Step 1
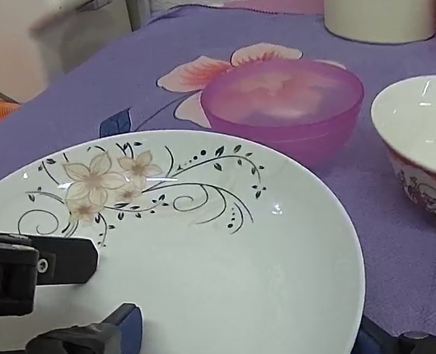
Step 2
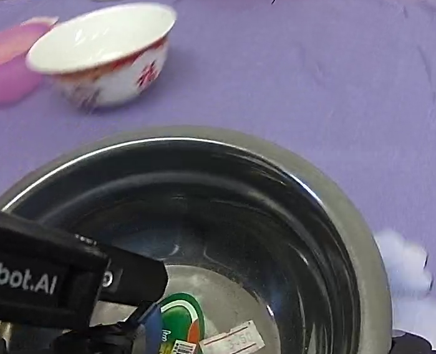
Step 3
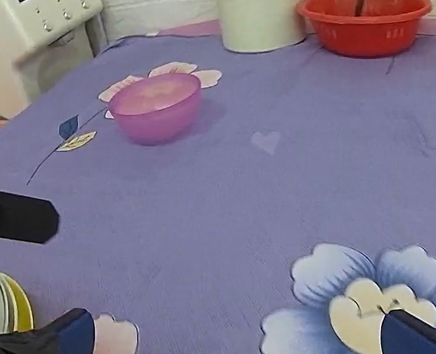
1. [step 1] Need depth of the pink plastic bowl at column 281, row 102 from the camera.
33.1 cm.
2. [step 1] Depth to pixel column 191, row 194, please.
18.7 cm.
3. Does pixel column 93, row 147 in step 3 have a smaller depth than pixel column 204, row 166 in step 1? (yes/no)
No.
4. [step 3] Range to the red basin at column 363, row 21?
52.8 cm.
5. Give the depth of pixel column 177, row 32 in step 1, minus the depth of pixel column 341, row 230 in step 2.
43.3 cm.
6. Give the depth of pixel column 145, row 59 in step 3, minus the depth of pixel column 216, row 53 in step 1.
25.3 cm.
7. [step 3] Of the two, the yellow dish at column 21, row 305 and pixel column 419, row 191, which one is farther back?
Pixel column 419, row 191.
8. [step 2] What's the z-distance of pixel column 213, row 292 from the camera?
14.9 cm.
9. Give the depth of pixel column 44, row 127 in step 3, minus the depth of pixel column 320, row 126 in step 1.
33.6 cm.
